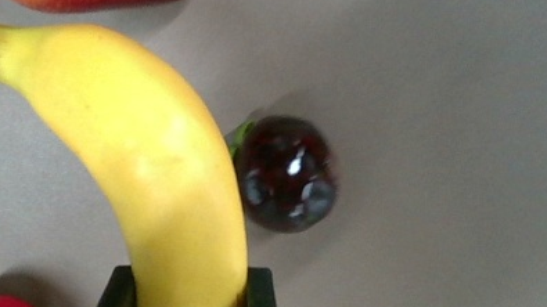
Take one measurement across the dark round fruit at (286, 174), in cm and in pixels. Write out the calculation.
Actual span ≈ 5.9 cm
Opposite edges: (273, 117), (299, 230)
Apparent span = √((299 − 273)² + (230 − 117)²) = 116 px
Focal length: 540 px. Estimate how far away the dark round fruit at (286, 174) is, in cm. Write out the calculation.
Depth = focal length × actual span / apparent span = 540 × 5.9 / 116 = 27.5 cm
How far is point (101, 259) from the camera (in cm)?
32.4
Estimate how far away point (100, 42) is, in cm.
14.4
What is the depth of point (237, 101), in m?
0.311
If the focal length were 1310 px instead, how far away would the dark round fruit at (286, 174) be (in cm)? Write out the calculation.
Depth = focal length × actual span / apparent span = 1310 × 5.9 / 116 = 66.6 cm
